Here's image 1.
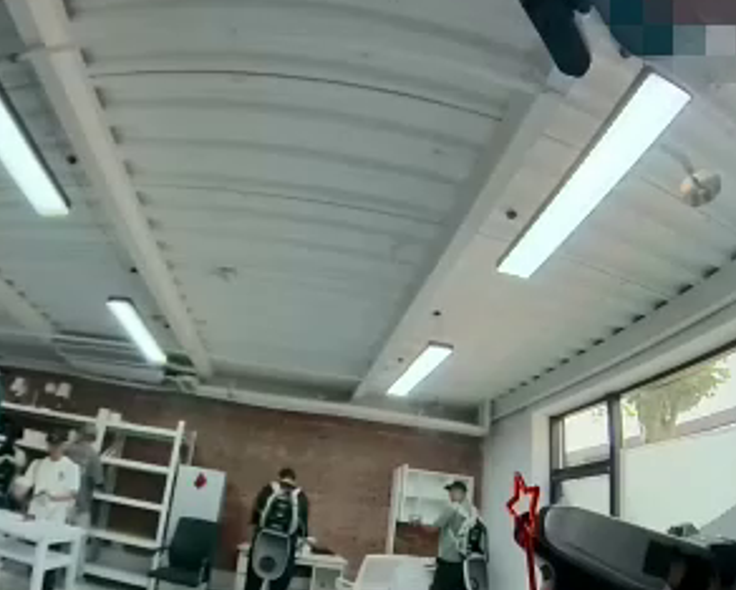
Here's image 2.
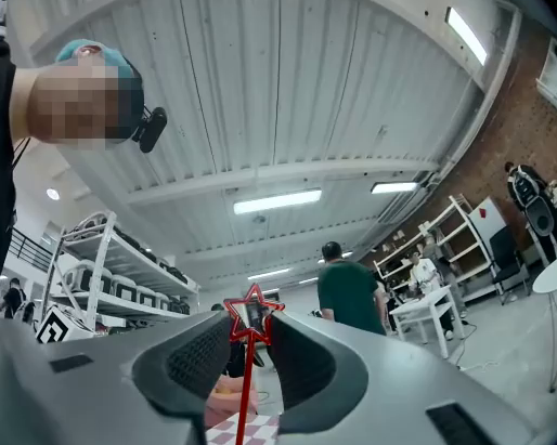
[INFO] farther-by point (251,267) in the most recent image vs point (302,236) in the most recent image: 104cm.
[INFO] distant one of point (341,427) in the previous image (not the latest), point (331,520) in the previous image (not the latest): Point (341,427) in the previous image (not the latest).
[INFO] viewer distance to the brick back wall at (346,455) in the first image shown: 429cm.
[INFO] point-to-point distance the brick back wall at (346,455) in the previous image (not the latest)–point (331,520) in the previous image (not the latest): 82cm.
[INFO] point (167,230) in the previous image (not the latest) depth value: 250cm.
